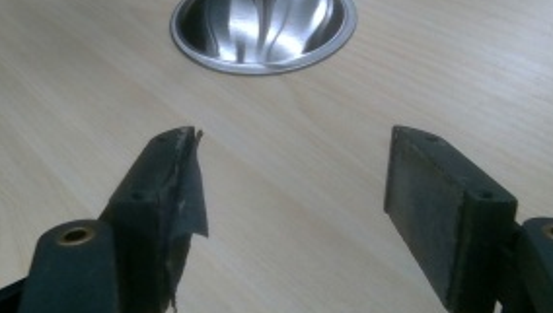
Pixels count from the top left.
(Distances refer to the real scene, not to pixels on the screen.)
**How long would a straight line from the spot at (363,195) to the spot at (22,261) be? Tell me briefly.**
~7.3 inches

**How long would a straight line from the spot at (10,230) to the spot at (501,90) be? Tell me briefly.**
~12.2 inches

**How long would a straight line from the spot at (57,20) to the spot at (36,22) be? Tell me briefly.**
~0.8 inches

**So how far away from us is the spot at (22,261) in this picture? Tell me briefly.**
Close to 8.5 inches.

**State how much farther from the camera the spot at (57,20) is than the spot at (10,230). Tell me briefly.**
4.8 inches more distance.

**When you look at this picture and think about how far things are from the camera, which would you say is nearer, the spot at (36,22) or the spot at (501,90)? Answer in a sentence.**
The nearer one is the spot at (501,90).

